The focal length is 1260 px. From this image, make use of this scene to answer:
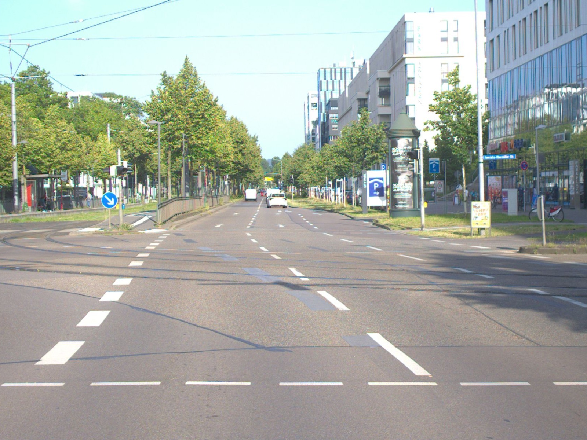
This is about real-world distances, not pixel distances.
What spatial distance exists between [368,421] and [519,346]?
4044 millimetres

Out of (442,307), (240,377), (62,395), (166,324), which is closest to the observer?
(62,395)

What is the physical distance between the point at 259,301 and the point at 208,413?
25.5ft

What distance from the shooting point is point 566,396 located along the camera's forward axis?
9214 millimetres

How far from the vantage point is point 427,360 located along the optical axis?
10.8 meters

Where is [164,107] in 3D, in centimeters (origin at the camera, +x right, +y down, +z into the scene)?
(-678, -587, 6574)

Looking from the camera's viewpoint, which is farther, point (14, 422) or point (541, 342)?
point (541, 342)

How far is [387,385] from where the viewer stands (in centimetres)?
963

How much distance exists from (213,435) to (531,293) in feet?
34.4

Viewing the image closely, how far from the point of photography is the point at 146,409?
859cm

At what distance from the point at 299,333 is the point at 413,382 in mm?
3248

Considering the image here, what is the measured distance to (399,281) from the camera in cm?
2014

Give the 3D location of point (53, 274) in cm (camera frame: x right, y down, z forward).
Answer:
(-424, 96, 2216)

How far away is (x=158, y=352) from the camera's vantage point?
1150cm

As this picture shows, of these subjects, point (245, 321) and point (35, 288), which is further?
point (35, 288)

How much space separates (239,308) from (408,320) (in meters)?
2.41

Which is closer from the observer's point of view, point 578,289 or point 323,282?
point 578,289

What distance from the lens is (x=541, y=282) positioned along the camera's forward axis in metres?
19.7

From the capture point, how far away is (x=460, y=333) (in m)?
13.0

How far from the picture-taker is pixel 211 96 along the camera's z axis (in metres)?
76.1

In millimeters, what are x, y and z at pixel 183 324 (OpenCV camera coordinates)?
(-1211, 1139, 13792)

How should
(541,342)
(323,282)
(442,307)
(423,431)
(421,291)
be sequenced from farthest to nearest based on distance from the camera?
(323,282)
(421,291)
(442,307)
(541,342)
(423,431)

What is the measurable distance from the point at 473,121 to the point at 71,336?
150ft
